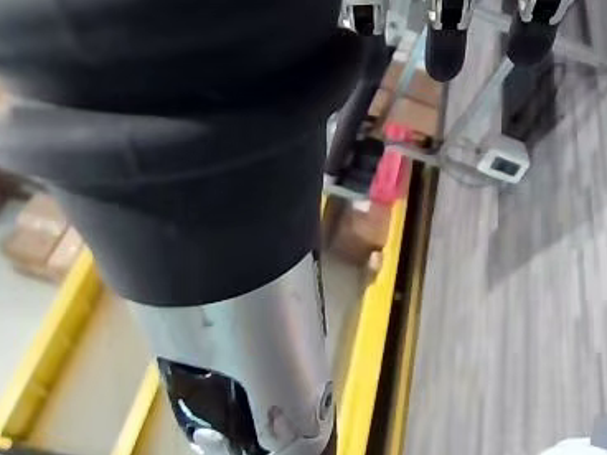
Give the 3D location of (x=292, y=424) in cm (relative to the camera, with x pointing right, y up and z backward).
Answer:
(-0.2, -4.6, -12.4)

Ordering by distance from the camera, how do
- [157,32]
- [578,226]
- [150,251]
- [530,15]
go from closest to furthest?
[157,32] < [150,251] < [530,15] < [578,226]

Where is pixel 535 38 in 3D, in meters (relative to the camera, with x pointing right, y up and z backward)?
(0.077, 0.063, -0.155)

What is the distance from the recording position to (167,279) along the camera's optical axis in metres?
0.077

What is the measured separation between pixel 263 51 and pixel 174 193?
0.80 inches

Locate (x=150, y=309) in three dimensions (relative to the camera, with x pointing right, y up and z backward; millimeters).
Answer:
(-26, -14, -95)

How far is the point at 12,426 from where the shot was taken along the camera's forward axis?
1969mm

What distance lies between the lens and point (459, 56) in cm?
18.4

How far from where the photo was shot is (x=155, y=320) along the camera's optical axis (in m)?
0.098

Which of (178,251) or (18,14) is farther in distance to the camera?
(178,251)

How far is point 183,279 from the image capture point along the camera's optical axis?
0.077 m

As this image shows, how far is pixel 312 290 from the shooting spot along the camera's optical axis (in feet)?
0.357

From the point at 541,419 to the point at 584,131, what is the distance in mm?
759

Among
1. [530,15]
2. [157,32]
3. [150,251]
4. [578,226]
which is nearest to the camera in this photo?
[157,32]

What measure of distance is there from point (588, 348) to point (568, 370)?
7.9 centimetres

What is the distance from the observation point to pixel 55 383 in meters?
2.084

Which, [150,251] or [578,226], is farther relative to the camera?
[578,226]

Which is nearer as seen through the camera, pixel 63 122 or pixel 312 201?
pixel 63 122

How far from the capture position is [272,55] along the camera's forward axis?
0.060m

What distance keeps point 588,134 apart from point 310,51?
4.749 feet

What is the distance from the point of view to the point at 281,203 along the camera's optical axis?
72mm
